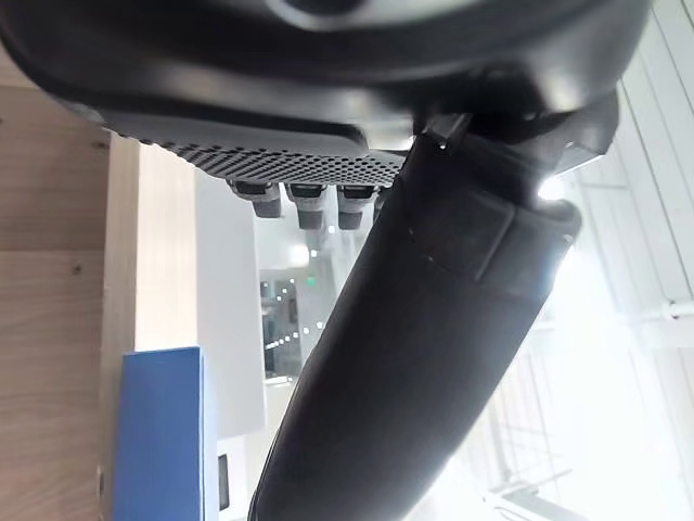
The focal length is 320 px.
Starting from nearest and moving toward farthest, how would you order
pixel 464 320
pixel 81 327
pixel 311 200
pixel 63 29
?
pixel 63 29
pixel 464 320
pixel 311 200
pixel 81 327

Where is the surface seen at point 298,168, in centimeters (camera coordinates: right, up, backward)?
(-1.5, 2.7, -8.2)

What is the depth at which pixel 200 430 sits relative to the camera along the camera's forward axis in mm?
154

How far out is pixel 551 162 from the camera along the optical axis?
0.170 feet

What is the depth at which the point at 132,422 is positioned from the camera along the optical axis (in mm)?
150

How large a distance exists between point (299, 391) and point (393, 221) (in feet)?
0.128

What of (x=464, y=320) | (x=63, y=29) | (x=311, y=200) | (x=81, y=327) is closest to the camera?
(x=63, y=29)

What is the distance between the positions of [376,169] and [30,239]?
44.0 cm

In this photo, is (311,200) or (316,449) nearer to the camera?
(316,449)

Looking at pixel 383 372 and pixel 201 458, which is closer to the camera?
pixel 383 372

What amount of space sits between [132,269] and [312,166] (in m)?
0.166

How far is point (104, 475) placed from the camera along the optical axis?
15.8 centimetres

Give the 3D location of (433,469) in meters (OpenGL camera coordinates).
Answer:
(0.014, -0.038, -0.064)

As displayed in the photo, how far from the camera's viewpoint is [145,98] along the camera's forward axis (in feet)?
0.144

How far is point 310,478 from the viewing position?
2.54 inches

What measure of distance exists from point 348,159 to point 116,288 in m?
0.183

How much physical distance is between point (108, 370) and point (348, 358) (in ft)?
0.582

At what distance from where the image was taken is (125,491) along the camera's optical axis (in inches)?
5.48

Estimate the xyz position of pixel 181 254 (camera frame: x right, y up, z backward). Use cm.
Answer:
(-20.1, 2.4, -36.9)

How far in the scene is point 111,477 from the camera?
0.514ft

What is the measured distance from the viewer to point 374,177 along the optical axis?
0.093 meters

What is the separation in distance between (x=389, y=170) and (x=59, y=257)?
16.59 inches

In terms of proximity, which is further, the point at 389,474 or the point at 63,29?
the point at 389,474
